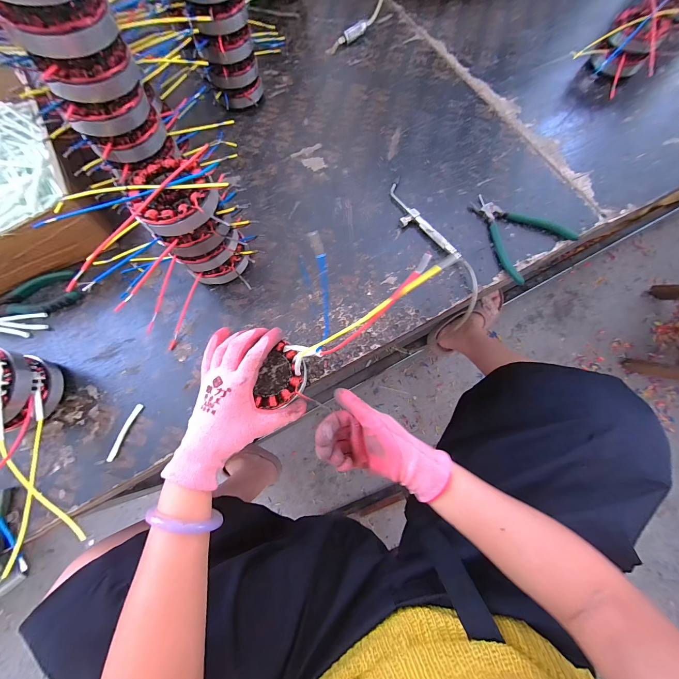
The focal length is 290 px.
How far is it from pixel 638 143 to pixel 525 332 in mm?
562

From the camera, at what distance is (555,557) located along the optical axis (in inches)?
10.97

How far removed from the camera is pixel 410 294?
401 millimetres

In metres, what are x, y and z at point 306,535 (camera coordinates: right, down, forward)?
(-0.049, 0.295, 0.436)

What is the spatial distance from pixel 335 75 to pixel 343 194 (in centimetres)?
28.5

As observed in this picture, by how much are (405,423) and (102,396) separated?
0.74m

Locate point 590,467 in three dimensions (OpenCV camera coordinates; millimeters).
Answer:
(326, 167, 376)

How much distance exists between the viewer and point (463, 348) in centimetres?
70.7

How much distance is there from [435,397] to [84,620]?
2.729 ft

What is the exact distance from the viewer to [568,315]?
97.0 centimetres

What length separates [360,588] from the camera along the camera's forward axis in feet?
1.23

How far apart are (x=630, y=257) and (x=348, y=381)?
111.1cm

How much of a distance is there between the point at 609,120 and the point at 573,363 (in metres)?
0.66

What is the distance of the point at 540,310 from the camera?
966 millimetres

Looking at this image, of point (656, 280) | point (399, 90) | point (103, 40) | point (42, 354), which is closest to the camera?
point (103, 40)

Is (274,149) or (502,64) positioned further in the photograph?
(502,64)

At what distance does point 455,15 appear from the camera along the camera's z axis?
596 mm

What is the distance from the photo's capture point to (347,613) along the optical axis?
0.35 m

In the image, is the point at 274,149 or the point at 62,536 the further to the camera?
the point at 62,536

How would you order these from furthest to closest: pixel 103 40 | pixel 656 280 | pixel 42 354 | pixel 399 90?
1. pixel 656 280
2. pixel 399 90
3. pixel 42 354
4. pixel 103 40

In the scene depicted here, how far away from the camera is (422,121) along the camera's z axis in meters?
0.51

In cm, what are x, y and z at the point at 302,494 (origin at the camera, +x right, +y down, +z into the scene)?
(-10.6, 44.4, 83.0)

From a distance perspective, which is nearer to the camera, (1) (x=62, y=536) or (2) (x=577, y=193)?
(2) (x=577, y=193)
